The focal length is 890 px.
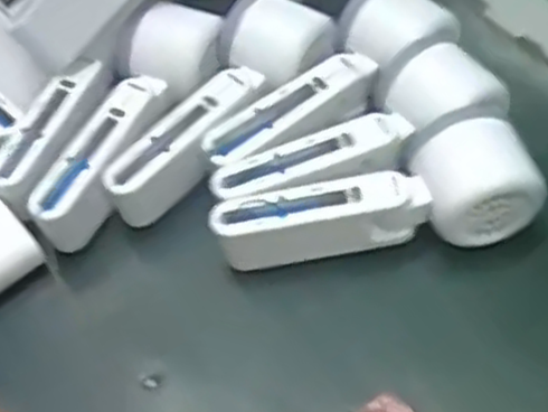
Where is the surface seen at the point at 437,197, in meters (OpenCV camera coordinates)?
(0.083, -0.004, 0.450)

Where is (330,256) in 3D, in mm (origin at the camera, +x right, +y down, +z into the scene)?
(30, 27, 475)

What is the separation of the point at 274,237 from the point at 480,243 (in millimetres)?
108

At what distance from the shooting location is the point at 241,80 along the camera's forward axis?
1.658 feet

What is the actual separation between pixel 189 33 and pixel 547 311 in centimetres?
25.6

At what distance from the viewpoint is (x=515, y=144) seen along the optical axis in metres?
0.437

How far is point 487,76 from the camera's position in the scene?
0.502 metres

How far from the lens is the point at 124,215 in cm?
48.7

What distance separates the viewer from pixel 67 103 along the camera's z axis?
0.507m

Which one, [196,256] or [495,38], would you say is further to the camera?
[495,38]

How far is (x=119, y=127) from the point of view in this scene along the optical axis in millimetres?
496

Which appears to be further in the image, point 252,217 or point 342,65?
point 342,65

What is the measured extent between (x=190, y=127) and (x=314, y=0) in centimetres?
13.3

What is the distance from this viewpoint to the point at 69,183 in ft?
1.563

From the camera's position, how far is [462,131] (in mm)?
442

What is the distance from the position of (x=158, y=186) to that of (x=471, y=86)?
18.4cm

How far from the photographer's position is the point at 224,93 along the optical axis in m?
0.501

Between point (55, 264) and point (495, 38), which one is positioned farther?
point (495, 38)

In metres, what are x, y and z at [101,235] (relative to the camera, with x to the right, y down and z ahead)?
(-0.096, 0.016, 0.490)

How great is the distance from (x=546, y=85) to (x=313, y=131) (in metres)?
0.146

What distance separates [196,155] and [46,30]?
115 mm
